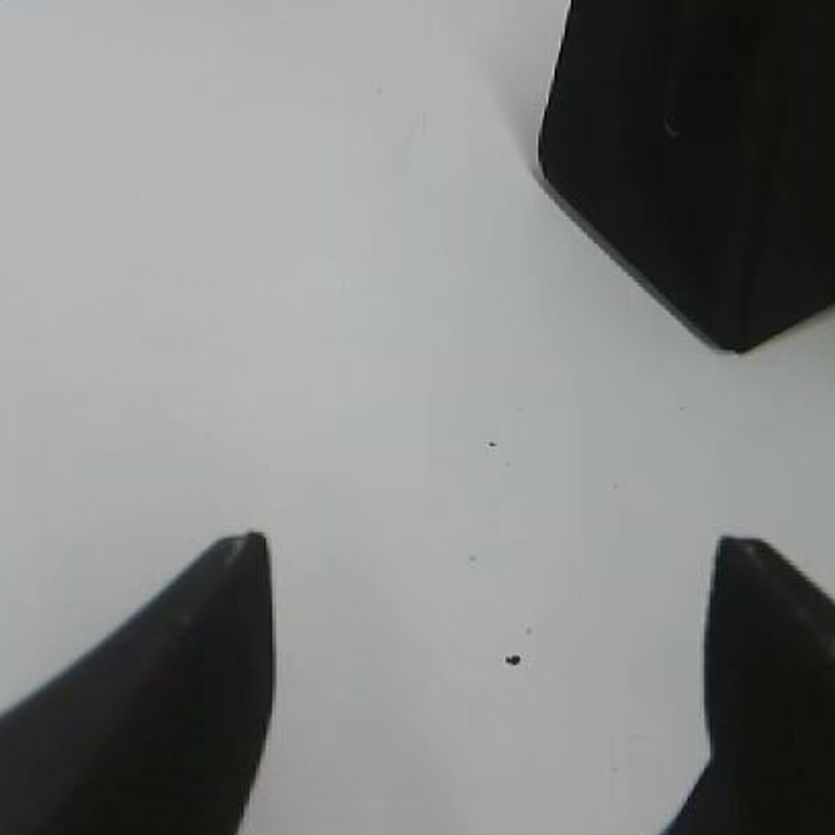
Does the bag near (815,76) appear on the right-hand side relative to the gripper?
yes
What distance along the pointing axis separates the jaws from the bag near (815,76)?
about 247 mm
